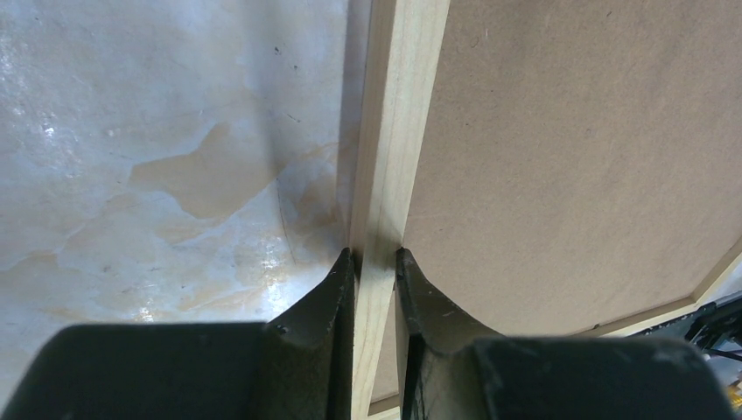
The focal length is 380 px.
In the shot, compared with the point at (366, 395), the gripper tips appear higher.
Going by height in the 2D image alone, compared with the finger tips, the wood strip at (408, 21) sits higher.
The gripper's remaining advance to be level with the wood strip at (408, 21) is 2.0 centimeters.
